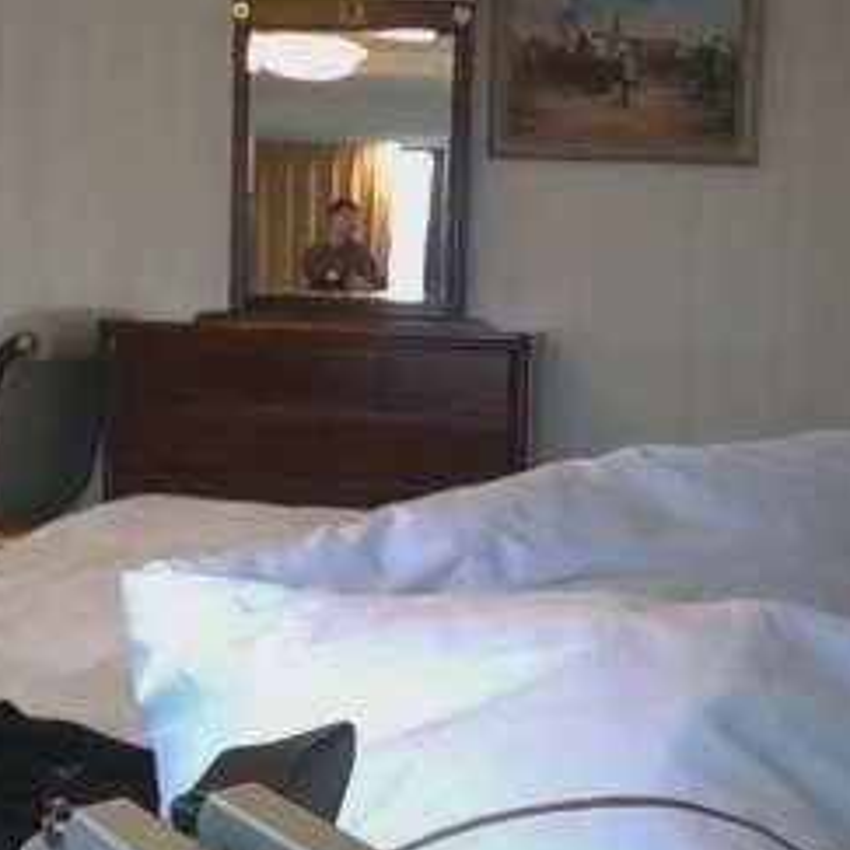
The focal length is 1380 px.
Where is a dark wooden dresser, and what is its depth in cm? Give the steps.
Location: (355, 414)
Opposite edges: (107, 404), (530, 418)
Size in the image = sqrt((530 - 107)^2 + (418 - 404)^2) = 423 px
Physical size: about 108.5 cm
Depth = focal length * physical size / size in the image = 1380 * 108.5 / 423 = 354.0 cm
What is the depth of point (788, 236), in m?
3.863
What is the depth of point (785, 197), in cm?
385.3
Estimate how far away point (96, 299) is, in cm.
392.4
